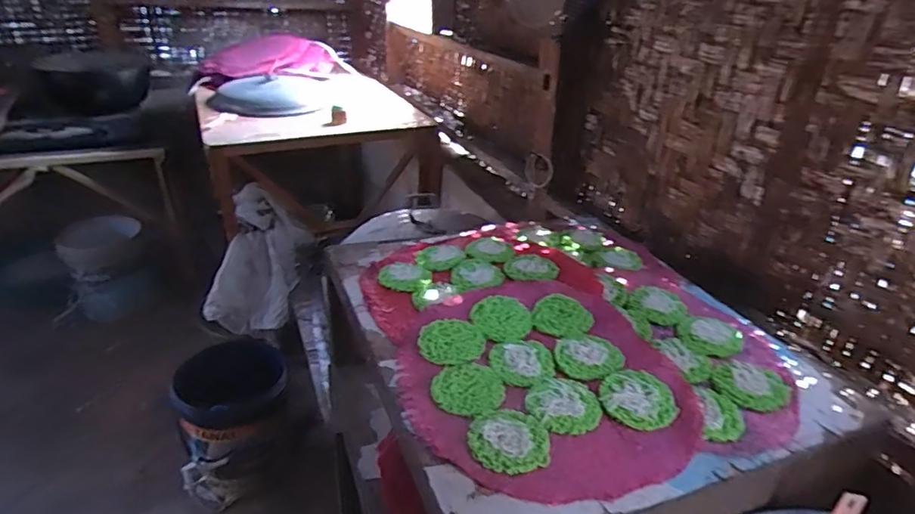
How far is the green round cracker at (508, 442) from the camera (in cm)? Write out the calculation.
Edge pixels: (466, 442), (550, 442)
Real size ≈ 8.6 cm
Size in the image = 550 − 466 = 84 px
Focal length ≈ 550 px
Distance = focal length × real size ÷ size in the image = 550 × 8.6 ÷ 84 = 56.3 cm
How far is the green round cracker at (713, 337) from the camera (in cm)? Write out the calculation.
Edge pixels: (676, 325), (743, 347)
Real size ≈ 9.5 cm
Size in the image = √((743 − 676)² + (347 − 325)²) = 71 px
Distance = focal length × real size ÷ size in the image = 550 × 9.5 ÷ 71 = 73.6 cm
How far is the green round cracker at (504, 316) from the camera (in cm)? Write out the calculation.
Edge pixels: (469, 318), (531, 318)
Real size ≈ 8.5 cm
Size in the image = 531 − 469 = 62 px
Distance = focal length × real size ÷ size in the image = 550 × 8.5 ÷ 62 = 75.4 cm
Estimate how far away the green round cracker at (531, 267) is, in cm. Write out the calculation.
Edge pixels: (502, 268), (557, 267)
Real size ≈ 8.7 cm
Size in the image = √((557 − 502)² + (268 − 267)²) = 55 px
Distance = focal length × real size ÷ size in the image = 550 × 8.7 ÷ 55 = 87.0 cm
